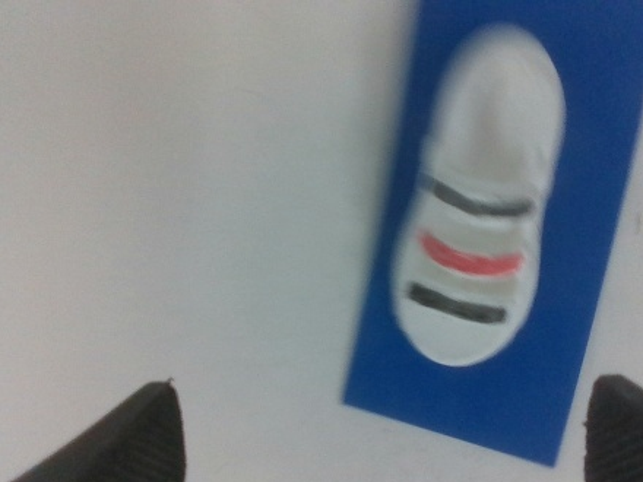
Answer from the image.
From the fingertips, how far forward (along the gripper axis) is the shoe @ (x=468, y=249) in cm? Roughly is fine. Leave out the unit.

14

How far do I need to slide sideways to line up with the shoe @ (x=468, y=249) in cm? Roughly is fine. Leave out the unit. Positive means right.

4

